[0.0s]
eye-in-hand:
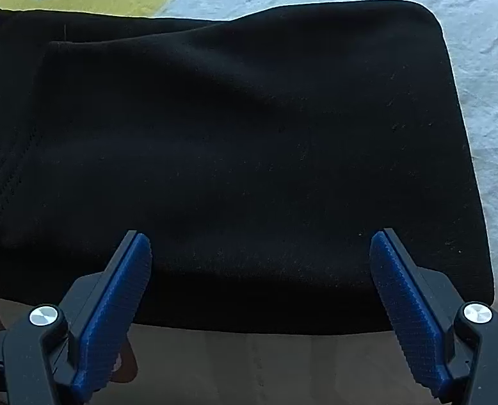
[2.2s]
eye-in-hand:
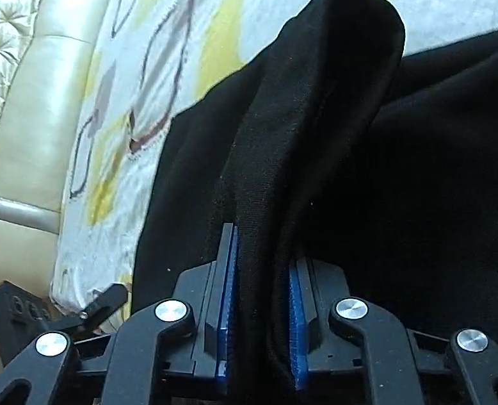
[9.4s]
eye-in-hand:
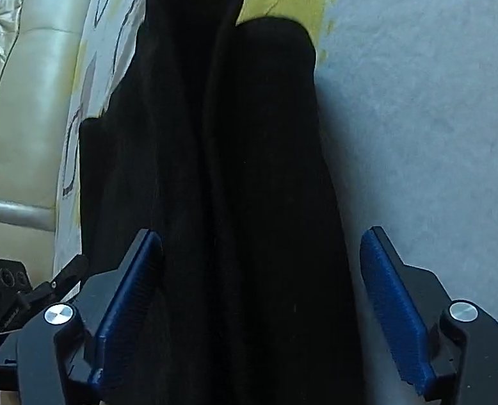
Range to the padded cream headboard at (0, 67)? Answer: 1041 millimeters
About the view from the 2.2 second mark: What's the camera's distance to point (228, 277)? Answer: 95 millimeters
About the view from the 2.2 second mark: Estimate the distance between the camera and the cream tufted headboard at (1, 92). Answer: 1057 millimeters
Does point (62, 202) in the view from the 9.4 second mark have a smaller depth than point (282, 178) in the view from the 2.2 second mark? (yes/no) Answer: no
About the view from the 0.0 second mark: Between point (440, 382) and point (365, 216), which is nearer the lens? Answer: point (440, 382)
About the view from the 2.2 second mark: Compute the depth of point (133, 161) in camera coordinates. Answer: 561 millimeters
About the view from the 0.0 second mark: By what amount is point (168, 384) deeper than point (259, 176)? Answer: 28 millimeters
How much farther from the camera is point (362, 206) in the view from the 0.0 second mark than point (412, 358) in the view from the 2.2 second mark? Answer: 81 millimeters
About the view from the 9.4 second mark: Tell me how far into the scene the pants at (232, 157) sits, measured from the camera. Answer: 121 millimeters
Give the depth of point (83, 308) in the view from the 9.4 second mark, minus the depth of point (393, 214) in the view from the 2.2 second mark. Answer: -57 millimeters
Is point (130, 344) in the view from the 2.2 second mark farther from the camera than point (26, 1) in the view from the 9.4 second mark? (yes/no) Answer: no
